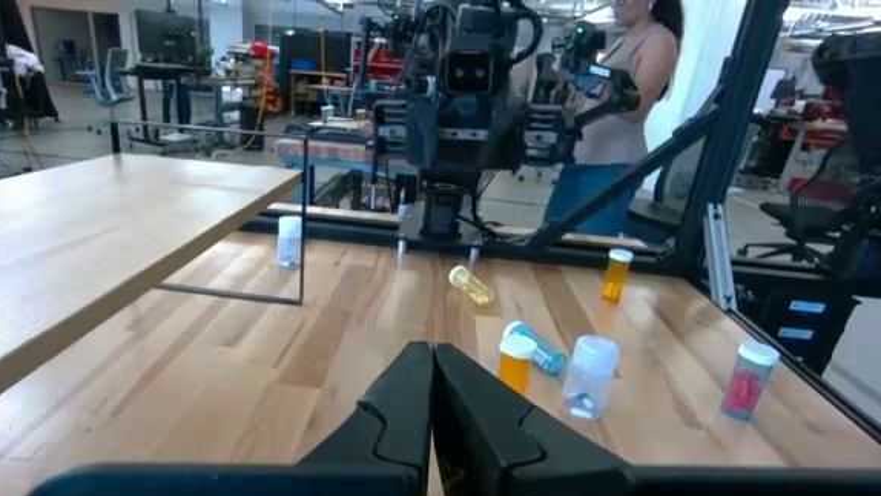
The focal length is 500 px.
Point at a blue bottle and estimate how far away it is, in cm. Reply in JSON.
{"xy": [548, 358], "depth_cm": 45.5}
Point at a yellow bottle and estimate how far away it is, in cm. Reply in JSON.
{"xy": [462, 278], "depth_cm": 61.4}
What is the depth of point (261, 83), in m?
3.670
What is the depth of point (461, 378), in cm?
8.6
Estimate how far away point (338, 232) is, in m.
0.765
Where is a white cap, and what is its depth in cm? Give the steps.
Pixel: (596, 350)
Edge pixels: (574, 351), (619, 359)
Size in the image = sqrt((619 - 574)**2 + (359 - 351)**2) = 46 px
Actual size ~ 3.3 cm
Distance from the camera = focal length * actual size / size in the image = 500 * 3.3 / 46 = 35.9 cm
